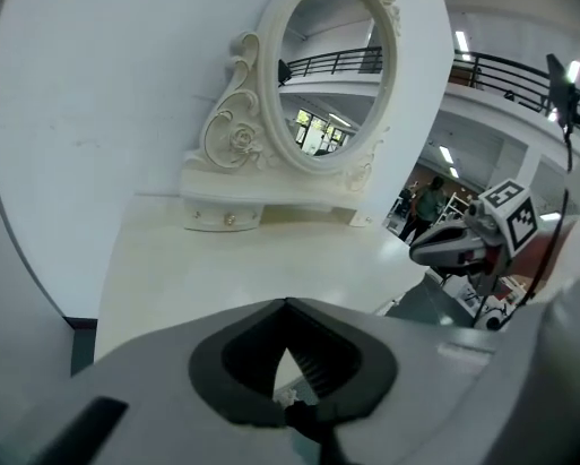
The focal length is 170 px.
- estimated depth of the round knob seen at <227, 220>: 35 centimetres
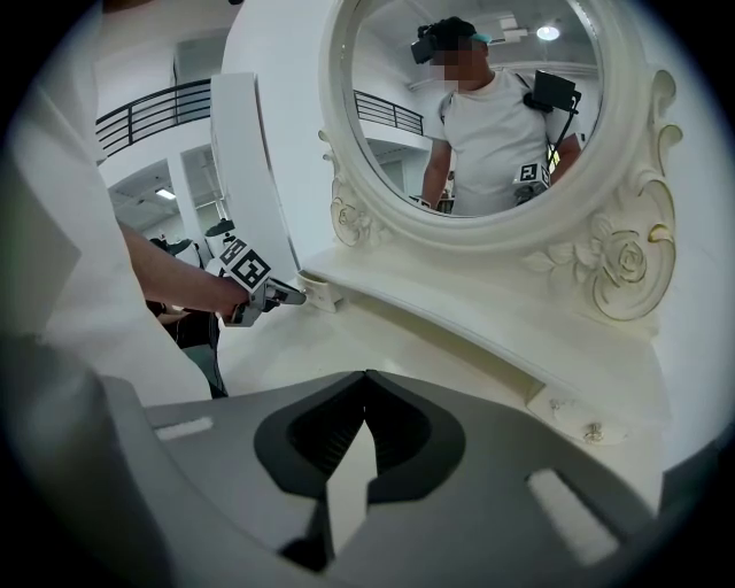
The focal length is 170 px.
- estimated depth of the drawer seen at <322, 289>: 41 centimetres
